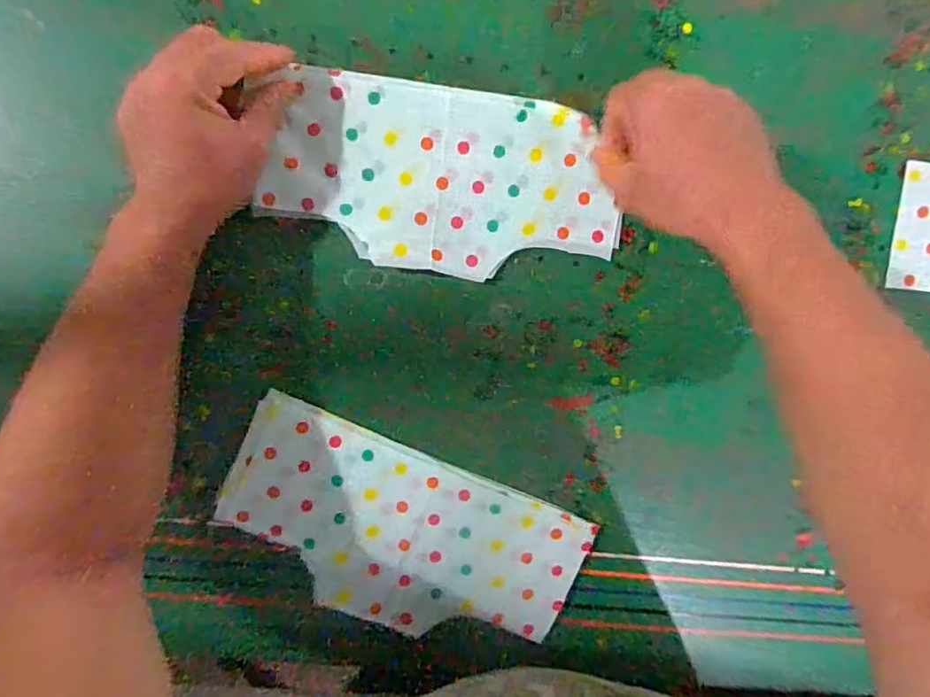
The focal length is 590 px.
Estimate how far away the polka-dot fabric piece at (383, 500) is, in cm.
48.0
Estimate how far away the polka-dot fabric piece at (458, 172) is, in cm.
45.6
